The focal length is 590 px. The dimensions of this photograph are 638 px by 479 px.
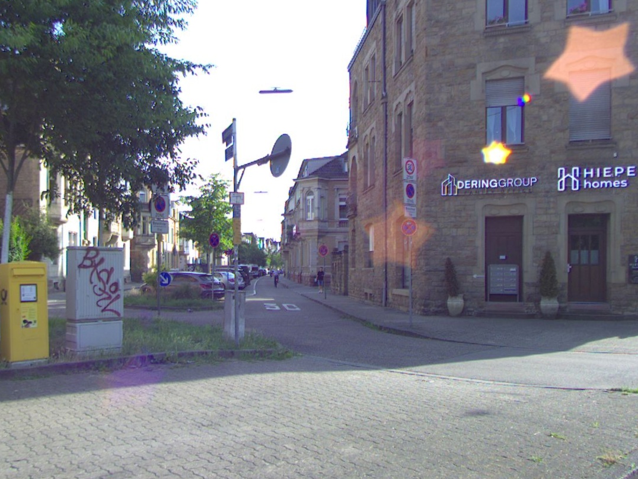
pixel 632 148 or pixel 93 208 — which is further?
pixel 632 148

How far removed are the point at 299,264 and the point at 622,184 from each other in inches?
2120

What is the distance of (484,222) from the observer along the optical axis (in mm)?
19450

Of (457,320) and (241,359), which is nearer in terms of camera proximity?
(241,359)

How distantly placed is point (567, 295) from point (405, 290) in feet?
17.1

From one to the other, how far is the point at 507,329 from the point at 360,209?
1484 centimetres

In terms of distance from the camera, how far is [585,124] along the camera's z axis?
19236mm

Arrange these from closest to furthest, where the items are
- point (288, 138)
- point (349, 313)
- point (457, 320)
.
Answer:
1. point (288, 138)
2. point (457, 320)
3. point (349, 313)

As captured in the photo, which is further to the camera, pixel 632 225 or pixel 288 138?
pixel 632 225

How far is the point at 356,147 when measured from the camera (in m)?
30.9

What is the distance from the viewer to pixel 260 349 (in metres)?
9.29

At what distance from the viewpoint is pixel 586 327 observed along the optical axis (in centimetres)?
1598

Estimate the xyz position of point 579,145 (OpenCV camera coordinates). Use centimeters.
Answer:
(746, -263, 1896)

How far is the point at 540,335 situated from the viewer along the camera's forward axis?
48.6 ft

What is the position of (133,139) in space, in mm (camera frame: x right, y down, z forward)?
(-3918, -2056, 12105)

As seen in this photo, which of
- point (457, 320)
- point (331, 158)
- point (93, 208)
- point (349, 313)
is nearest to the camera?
point (93, 208)

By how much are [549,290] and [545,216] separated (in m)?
2.17

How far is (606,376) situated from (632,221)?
10.9 meters

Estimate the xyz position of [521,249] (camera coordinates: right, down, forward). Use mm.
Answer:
(6183, 341, 19693)

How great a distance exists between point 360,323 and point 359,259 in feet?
39.1

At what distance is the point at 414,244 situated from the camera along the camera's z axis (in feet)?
68.8

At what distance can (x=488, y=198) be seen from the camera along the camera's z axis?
19425mm

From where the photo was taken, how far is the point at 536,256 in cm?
1910
